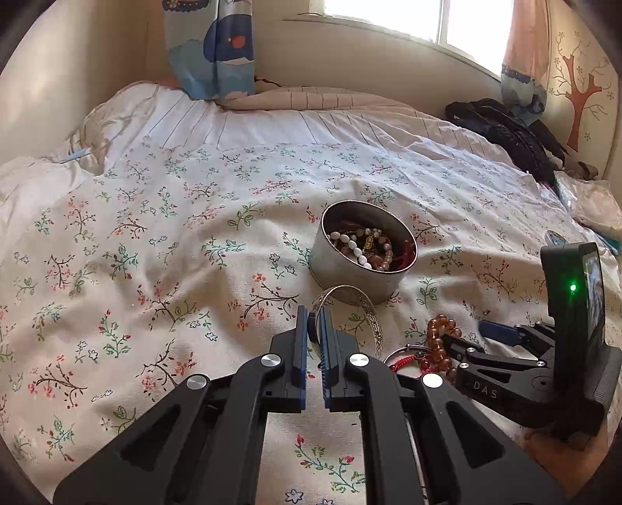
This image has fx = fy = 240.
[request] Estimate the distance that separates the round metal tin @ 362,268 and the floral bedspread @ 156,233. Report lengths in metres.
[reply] 0.246
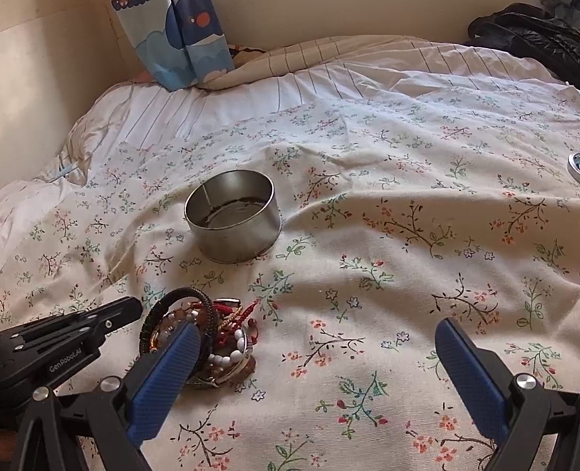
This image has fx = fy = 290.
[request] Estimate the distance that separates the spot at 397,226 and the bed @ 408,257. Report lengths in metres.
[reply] 0.040
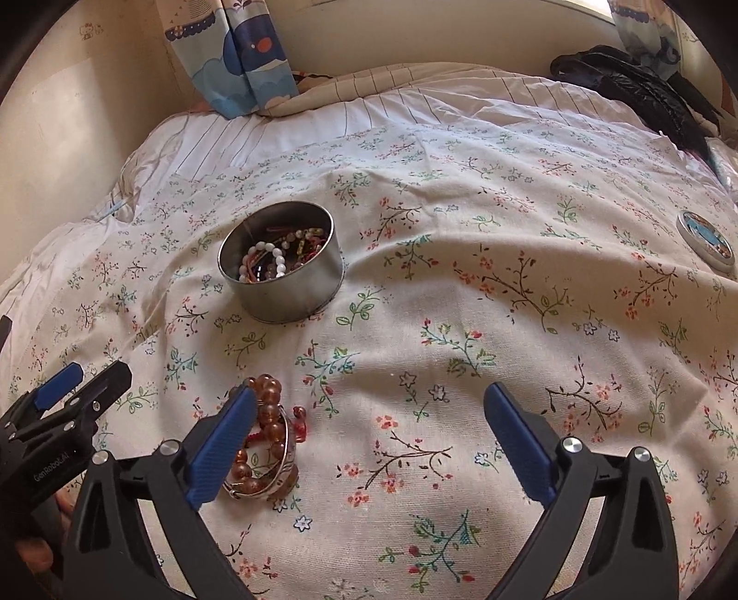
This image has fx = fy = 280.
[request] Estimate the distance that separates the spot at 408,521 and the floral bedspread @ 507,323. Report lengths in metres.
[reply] 0.123
